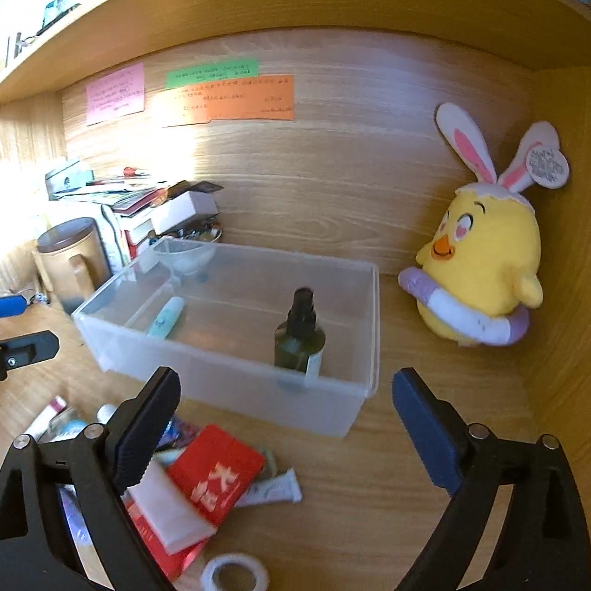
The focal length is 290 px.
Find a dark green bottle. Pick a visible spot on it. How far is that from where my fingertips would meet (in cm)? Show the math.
Where the fingertips would meet: at (287, 374), depth ~ 12.9 cm
Dark green bottle: at (298, 340), depth ~ 21.8 cm
Forward = object depth - fingertip depth = 21.8 - 12.9 = 8.9 cm
Right of the fingertips ~ 1.0 cm
Down from the fingertips ~ -0.3 cm
Straight-line distance = sqrt(forward**2 + right**2 + down**2) = sqrt(8.9**2 + 1.0**2 + (-0.3)**2) = 9.0 cm
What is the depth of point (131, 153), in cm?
39.1
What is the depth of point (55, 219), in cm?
31.7
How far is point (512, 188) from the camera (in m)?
0.213
